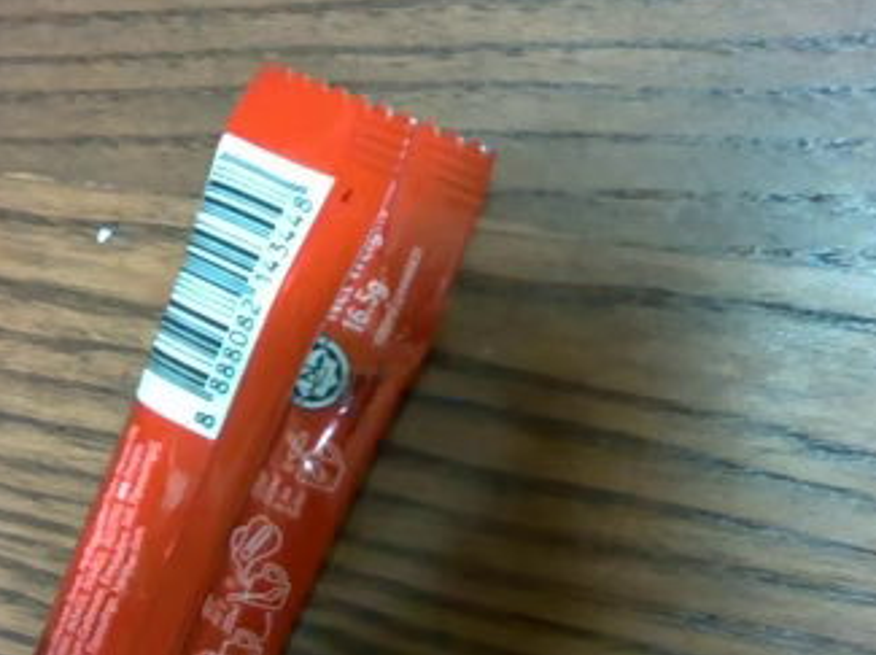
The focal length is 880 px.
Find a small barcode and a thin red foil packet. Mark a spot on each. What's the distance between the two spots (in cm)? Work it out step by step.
Small barcode: at (262, 195), depth ~ 9.9 cm
Thin red foil packet: at (346, 190), depth ~ 9.6 cm
Offset in the image plane ~ 1.0 cm
Depth offset = 9.9 - 9.6 = 0.3 cm
Distance = sqrt(offset in the image plane**2 + depth offset**2) = sqrt(1.0**2 + 0.3**2) = 1.0 cm
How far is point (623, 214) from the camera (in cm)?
10.2
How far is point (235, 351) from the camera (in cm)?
9.7
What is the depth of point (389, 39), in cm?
10.6
